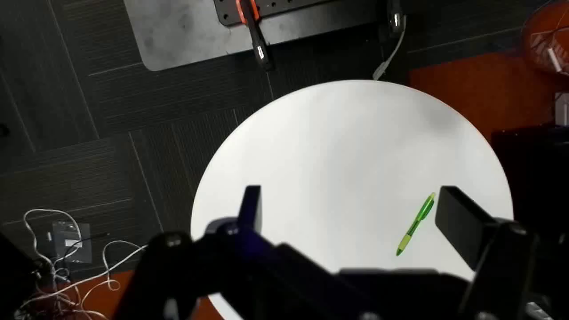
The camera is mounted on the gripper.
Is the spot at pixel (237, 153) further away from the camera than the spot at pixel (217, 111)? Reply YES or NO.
NO

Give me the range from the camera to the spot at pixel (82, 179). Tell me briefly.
It's roughly 1.37 m from the lens.

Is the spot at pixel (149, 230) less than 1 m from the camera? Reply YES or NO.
NO

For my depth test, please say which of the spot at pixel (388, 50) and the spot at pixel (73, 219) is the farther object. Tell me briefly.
The spot at pixel (73, 219) lies farther out.

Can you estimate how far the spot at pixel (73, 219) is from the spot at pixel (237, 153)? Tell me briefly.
roughly 1.22 m

